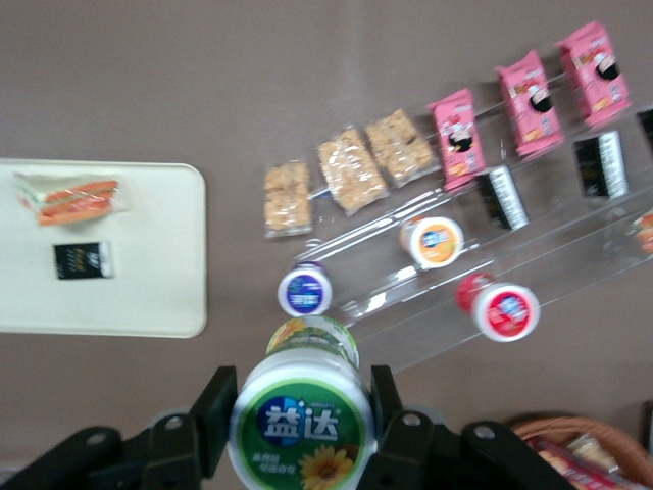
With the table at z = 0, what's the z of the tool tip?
Roughly 449 millimeters
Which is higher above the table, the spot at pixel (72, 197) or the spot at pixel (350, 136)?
The spot at pixel (72, 197)
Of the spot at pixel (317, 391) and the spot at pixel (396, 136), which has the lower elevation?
The spot at pixel (396, 136)
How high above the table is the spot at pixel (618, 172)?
Roughly 142 millimeters
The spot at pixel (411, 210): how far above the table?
Roughly 0 millimeters
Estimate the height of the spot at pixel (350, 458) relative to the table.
Roughly 472 millimeters
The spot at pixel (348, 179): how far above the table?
Roughly 40 millimeters
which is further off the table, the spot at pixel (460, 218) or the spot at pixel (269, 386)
The spot at pixel (269, 386)
